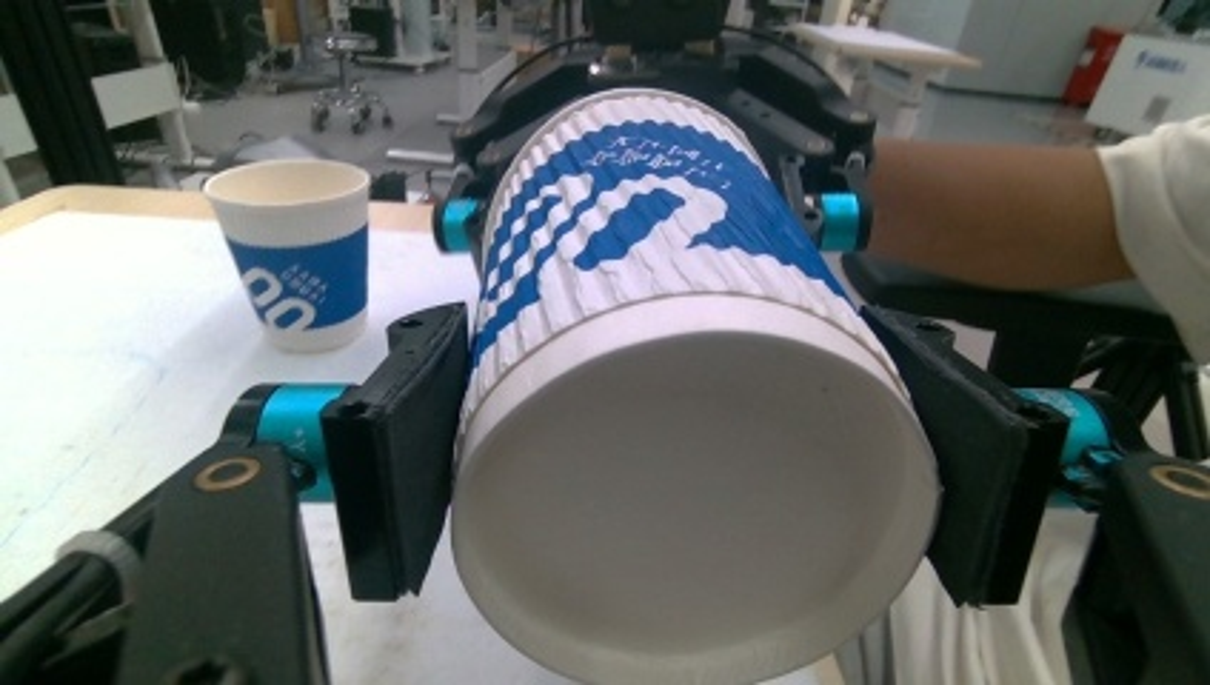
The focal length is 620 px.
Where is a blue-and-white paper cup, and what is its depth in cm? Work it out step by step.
Pixel: (694, 492)
Edge pixels: (469, 386), (903, 386)
Apparent size = 903 - 469 = 434 px
Actual size ≈ 5.1 cm
Distance from the camera = focal length × actual size / apparent size = 620 × 5.1 / 434 = 7.3 cm
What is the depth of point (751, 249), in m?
0.081
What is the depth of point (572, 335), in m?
0.070
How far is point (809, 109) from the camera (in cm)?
18.7
